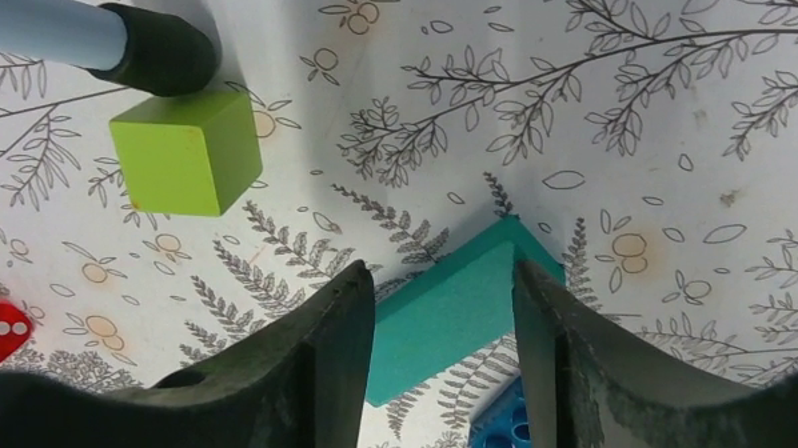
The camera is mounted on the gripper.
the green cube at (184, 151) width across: 3.4 cm
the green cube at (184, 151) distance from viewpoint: 13.5 cm
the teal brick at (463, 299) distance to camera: 16.0 cm
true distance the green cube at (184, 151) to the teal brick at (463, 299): 8.1 cm
